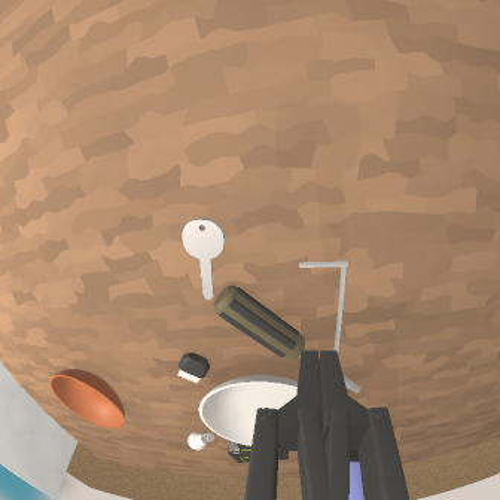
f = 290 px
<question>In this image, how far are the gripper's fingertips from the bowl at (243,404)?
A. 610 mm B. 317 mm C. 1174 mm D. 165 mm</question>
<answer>D</answer>
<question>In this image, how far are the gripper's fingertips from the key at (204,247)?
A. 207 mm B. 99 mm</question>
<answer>B</answer>
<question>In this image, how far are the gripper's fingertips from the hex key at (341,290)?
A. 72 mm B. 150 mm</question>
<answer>A</answer>
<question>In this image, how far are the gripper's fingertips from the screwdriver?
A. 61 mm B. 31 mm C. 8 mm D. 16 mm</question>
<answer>A</answer>
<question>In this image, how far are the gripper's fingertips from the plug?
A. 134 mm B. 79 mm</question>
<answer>A</answer>
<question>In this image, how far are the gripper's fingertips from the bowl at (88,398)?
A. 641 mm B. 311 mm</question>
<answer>B</answer>
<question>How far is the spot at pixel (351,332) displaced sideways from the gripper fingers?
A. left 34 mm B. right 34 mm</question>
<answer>B</answer>
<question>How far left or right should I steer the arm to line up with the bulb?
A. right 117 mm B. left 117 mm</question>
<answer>B</answer>
